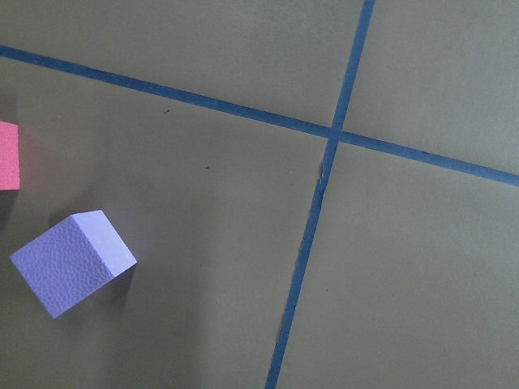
<question>Width of the purple block at [73, 261] greater than 10 centimetres? Write 1 for yes and 0 for no.</question>
<answer>0</answer>
